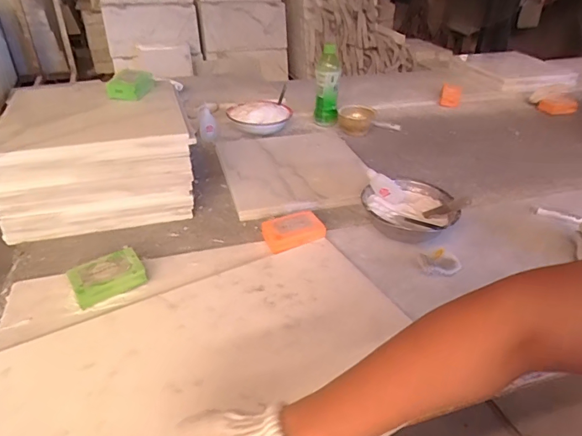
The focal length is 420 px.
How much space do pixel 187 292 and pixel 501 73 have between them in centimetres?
131.0

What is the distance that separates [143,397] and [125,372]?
42 mm

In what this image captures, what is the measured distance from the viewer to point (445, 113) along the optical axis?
1.211 m

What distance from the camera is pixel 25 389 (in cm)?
44.8

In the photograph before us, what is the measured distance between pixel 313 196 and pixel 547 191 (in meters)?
0.505

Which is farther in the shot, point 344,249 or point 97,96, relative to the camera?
point 97,96

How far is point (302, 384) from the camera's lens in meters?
0.474

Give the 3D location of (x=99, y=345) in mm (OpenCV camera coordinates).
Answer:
(-231, 154, 502)

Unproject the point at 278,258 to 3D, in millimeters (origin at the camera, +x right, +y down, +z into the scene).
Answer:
(-20, 62, 638)

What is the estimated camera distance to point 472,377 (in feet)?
1.064

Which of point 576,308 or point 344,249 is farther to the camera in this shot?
point 344,249

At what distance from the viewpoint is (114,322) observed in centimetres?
53.5

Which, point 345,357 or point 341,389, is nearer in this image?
point 341,389

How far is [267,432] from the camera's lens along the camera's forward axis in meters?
0.320

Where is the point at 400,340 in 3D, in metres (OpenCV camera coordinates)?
(0.094, 0.106, 0.358)

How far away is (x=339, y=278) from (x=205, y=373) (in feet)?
0.758

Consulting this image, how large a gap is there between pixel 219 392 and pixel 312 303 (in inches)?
6.74

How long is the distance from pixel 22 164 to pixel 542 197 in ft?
3.118

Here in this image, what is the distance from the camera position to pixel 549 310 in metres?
0.293

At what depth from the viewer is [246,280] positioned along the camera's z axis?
1.974 ft

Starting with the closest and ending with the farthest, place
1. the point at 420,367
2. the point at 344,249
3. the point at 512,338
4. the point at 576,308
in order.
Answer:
the point at 576,308 < the point at 512,338 < the point at 420,367 < the point at 344,249

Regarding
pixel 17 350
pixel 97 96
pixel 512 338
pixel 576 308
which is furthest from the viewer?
pixel 97 96

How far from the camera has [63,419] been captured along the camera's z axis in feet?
1.395
